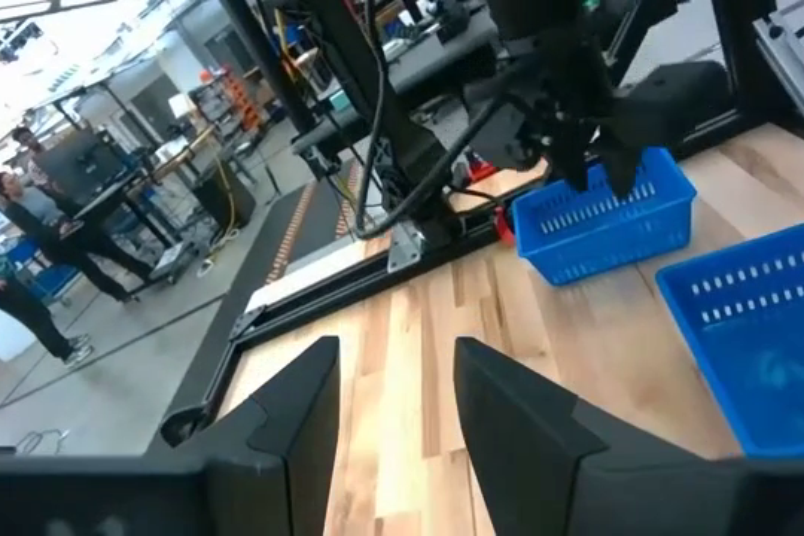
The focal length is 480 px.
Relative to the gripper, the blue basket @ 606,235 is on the right.
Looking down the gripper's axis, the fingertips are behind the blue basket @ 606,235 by 32.5 centimeters.
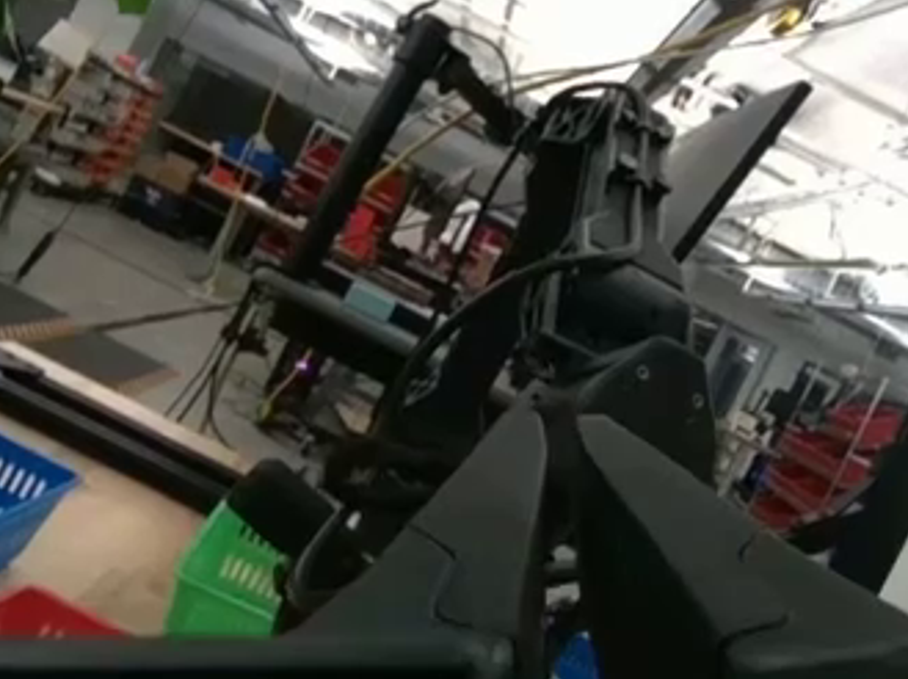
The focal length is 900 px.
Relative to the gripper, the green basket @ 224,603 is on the left.
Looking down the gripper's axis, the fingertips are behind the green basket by 30.4 centimeters.
